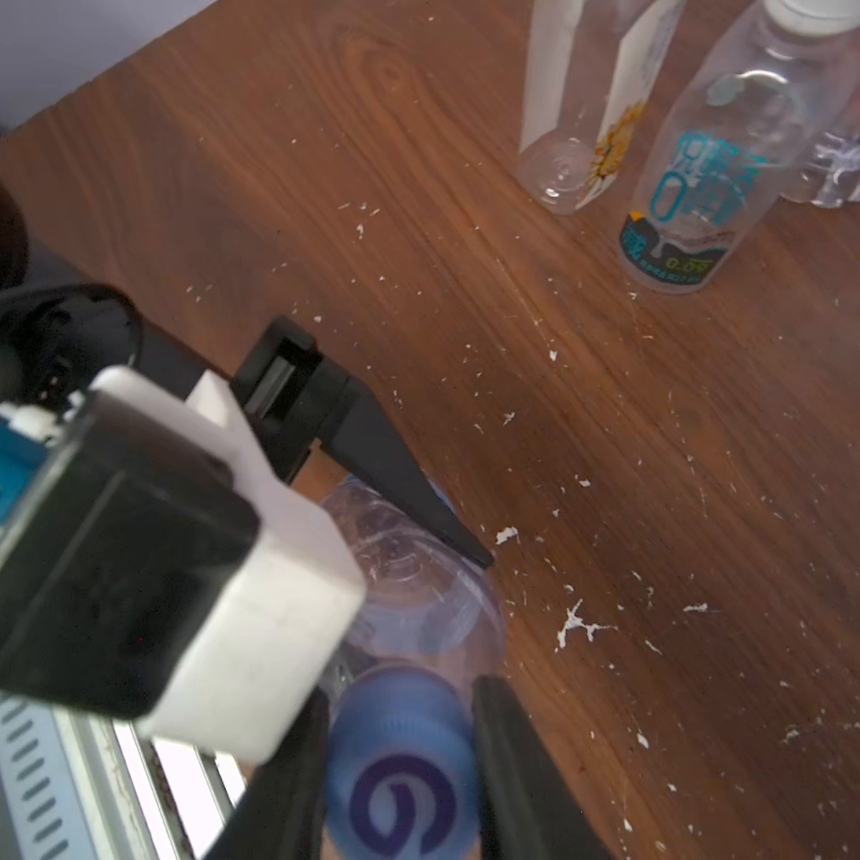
Check whether the blue cap at 401,778 sits less than 1 centimetre away from the jaw tips.
(a) No
(b) Yes

a

